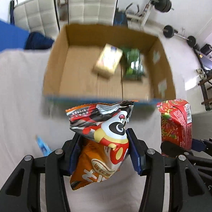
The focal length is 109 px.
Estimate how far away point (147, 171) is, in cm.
6.4
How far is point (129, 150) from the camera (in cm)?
9.5
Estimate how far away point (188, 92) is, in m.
1.323
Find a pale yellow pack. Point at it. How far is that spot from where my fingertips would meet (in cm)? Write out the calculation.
Where the fingertips would meet: pixel (104, 130), depth ≈ 13.1 cm
Pale yellow pack: pixel (108, 60), depth ≈ 32.4 cm
Forward = object depth − fingertip depth = 32.4 − 13.1 = 19.3 cm
Right of the fingertips ≈ 1.4 cm
Down from the fingertips ≈ -16.4 cm
Distance = √(forward² + right² + down²) = √(19.3² + 1.4² + (-16.4)²) = 25.4 cm
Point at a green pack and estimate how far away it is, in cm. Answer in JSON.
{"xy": [134, 64], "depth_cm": 32.9}
